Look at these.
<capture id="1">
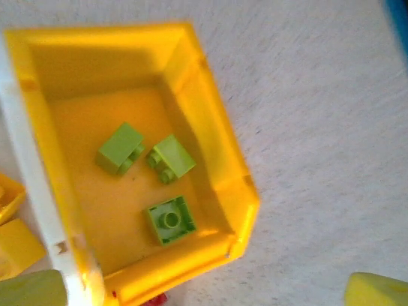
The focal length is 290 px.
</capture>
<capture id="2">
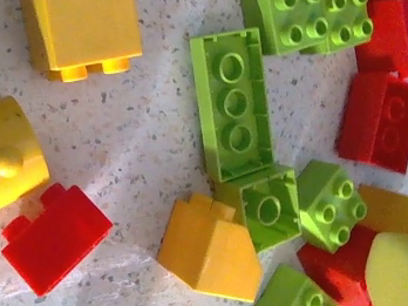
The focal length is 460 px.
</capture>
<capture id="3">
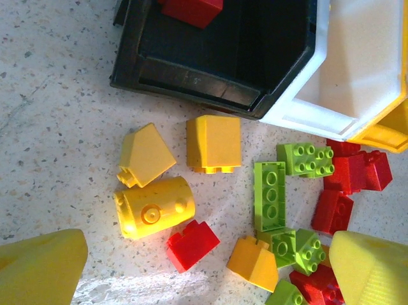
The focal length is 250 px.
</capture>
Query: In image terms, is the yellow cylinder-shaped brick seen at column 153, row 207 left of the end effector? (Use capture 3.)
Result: yes
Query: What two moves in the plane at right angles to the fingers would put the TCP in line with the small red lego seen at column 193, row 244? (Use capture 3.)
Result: left by 10 mm, then down by 62 mm
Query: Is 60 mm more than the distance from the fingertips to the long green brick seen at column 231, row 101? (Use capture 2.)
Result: no
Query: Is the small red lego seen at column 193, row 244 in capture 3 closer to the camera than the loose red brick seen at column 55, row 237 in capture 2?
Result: no
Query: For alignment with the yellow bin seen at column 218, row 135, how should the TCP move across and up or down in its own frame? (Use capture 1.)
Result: right by 9 mm, then up by 6 mm
